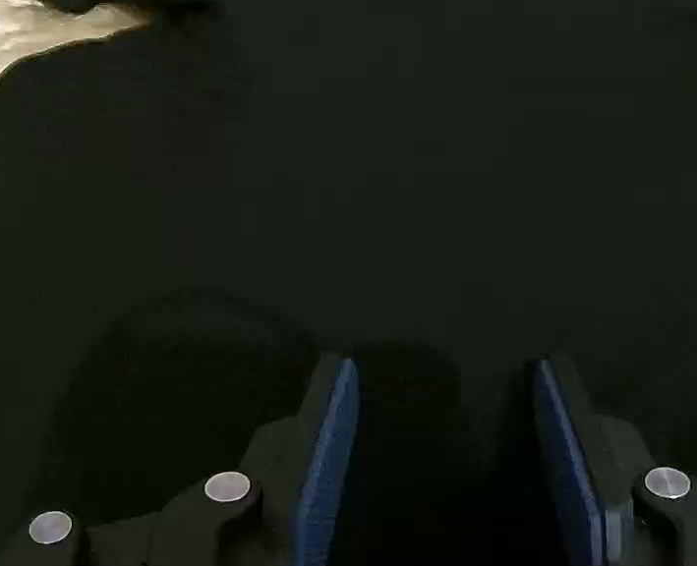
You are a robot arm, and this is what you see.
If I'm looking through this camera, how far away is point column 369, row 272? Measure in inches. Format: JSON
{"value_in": 5.8}
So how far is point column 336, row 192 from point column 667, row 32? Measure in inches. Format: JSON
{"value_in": 4.7}
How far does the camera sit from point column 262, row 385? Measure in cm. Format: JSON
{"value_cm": 13.8}
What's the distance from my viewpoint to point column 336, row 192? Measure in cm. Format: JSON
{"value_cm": 16.2}
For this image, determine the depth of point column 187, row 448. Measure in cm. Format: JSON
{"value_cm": 13.4}
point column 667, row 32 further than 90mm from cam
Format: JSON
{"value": true}
